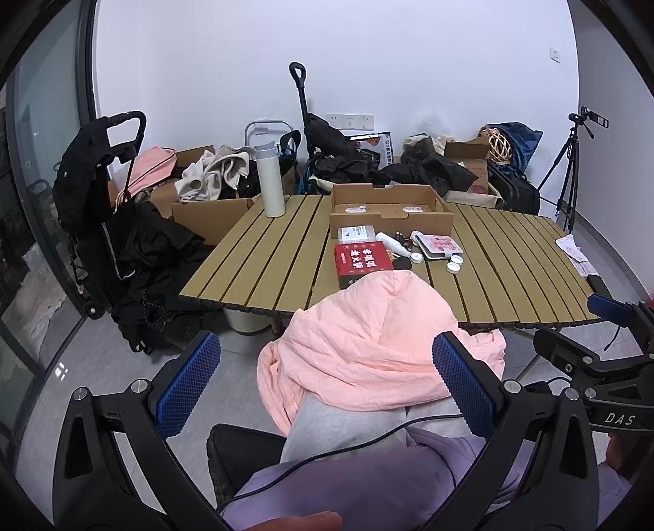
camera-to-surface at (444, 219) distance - 56.7 cm
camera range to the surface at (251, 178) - 90.9 cm
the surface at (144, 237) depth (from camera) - 73.7 cm
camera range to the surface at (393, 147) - 119.6 cm
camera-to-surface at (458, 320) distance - 39.1 cm
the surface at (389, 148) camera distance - 113.4 cm
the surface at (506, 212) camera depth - 72.8 cm
